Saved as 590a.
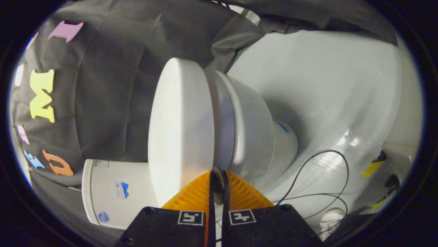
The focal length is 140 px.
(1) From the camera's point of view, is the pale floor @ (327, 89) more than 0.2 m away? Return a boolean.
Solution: True
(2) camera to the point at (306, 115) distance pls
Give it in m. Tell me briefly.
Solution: It's about 0.440 m away.
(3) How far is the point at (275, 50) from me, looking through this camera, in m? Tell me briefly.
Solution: Depth: 0.608 m.
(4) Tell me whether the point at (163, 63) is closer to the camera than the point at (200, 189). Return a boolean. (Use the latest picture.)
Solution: False
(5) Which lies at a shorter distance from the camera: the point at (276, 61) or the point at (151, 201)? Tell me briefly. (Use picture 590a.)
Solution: The point at (151, 201) is nearer the lens.
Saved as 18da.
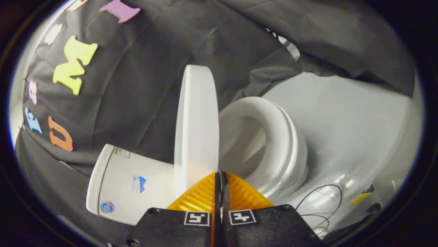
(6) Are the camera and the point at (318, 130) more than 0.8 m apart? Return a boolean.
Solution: False
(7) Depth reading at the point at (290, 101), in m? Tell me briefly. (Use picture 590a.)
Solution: 0.512 m or so.
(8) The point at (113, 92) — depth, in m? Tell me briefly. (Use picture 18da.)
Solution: Close to 0.717 m.
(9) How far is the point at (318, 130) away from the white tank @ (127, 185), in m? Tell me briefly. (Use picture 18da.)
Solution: The distance is about 0.831 m.
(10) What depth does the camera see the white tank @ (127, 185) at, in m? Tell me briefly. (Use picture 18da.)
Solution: I'd estimate 0.360 m.
